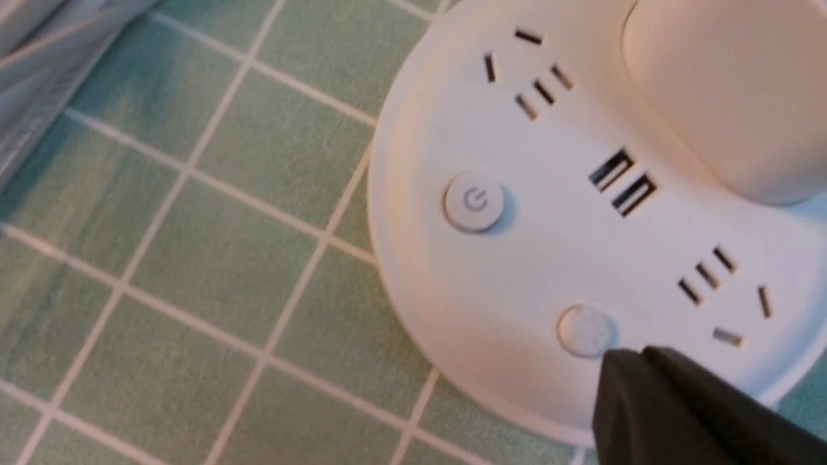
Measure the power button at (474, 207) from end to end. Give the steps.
Physical size: about 1.6 cm
Opposite edges: (474, 172), (474, 232)
Size in pixels = 232 - 172 = 60 px
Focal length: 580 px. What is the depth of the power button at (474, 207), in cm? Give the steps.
Distance from the camera = focal length * physical size / size in pixels = 580 * 1.6 / 60 = 15.5 cm
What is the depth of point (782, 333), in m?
0.148
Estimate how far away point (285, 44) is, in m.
0.183
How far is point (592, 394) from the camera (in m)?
0.144
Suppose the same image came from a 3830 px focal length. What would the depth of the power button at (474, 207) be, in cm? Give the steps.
Distance from the camera = focal length * physical size / size in pixels = 3830 * 1.6 / 60 = 102.1 cm
